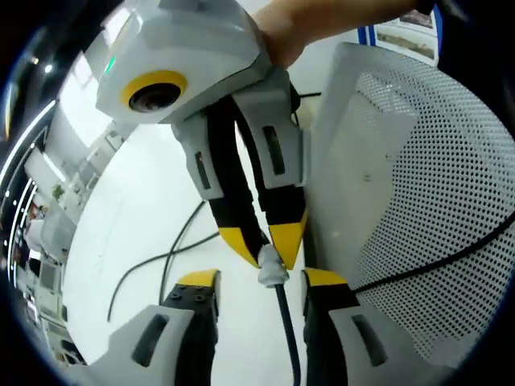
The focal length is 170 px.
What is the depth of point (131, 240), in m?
0.331
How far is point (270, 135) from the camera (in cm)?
8.3
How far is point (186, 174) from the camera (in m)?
0.407
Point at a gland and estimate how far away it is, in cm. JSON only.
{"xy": [270, 270], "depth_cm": 10.5}
